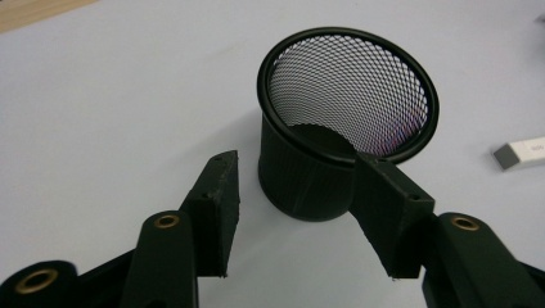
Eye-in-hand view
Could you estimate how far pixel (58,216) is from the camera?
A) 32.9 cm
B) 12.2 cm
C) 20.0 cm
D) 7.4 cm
C

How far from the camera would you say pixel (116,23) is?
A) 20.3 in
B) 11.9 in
B

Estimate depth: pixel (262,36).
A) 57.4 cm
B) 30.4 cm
B

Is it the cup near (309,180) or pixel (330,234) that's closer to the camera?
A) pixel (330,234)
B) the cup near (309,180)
B

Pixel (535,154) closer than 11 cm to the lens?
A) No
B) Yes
A

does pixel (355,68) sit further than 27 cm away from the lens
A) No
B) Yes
A

